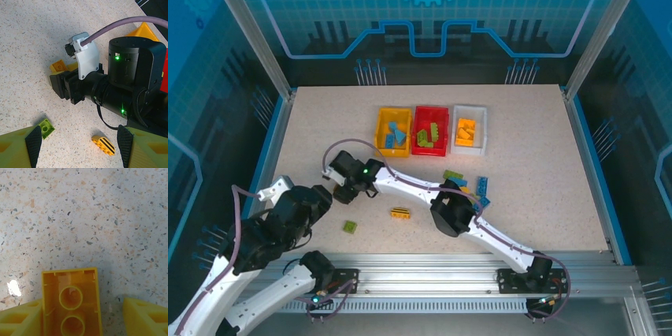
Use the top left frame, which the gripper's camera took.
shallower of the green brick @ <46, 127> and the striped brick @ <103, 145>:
green brick
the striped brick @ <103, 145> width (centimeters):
3.0
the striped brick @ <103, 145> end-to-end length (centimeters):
6.6
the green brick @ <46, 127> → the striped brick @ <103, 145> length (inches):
5.9
